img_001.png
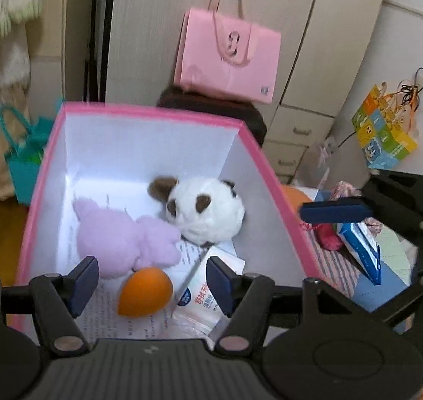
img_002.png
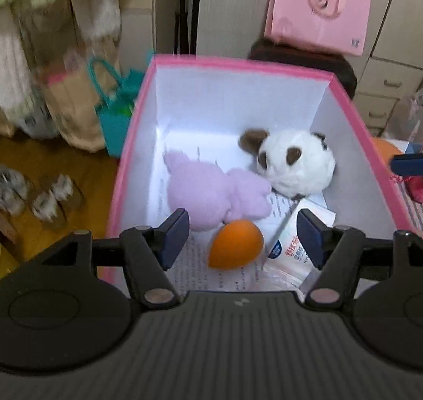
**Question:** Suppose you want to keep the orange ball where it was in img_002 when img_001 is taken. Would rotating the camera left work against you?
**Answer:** no

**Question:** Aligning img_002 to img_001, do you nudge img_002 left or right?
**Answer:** left

